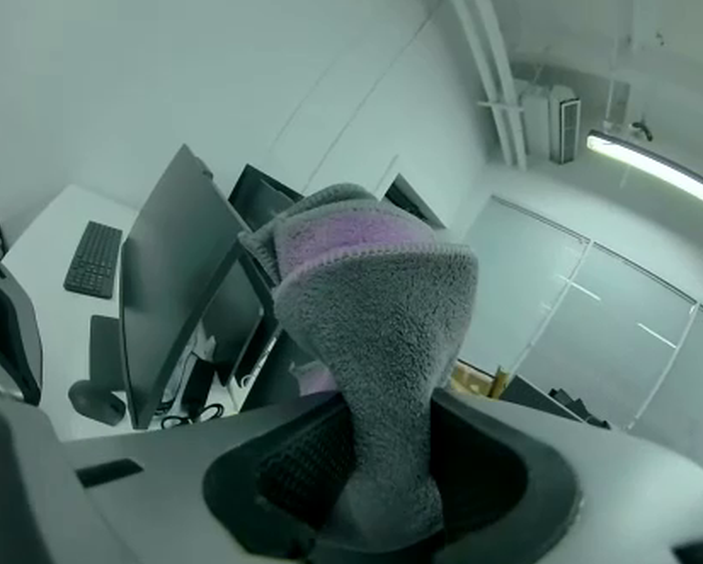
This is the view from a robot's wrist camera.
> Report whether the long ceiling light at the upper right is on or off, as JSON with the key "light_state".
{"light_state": "on"}
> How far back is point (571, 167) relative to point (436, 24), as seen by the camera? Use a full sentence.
Along the depth axis, point (571, 167) lies beyond point (436, 24) by 2.2ft.
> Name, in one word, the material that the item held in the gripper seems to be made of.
Fabric
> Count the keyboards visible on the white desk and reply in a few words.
One keyboard
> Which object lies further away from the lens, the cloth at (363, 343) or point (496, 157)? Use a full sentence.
Measured from the camera, the farther of the cloth at (363, 343) and point (496, 157) is point (496, 157).
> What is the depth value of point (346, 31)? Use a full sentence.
In camera coordinates, point (346, 31) has a depth of 3.7ft.
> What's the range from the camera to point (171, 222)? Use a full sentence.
Looking through the camera, point (171, 222) is about 1.3ft away.
